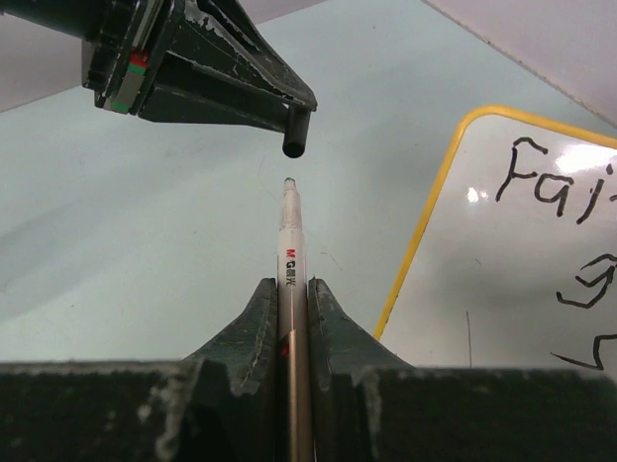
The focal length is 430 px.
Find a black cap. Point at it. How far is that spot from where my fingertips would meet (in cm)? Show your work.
Where the fingertips would meet: pixel (295, 288), depth ~ 14.9 cm
Black cap: pixel (295, 134), depth ~ 21.8 cm
Forward = object depth - fingertip depth = 21.8 - 14.9 = 6.9 cm
Right of the fingertips ~ 0.0 cm
Down from the fingertips ~ -7.1 cm
Straight-line distance = sqrt(forward**2 + right**2 + down**2) = sqrt(6.9**2 + 0.0**2 + (-7.1)**2) = 9.9 cm
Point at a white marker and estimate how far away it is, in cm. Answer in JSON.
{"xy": [290, 231], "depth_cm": 15.4}
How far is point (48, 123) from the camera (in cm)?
49.0
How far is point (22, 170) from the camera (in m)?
0.45
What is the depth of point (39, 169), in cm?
45.2
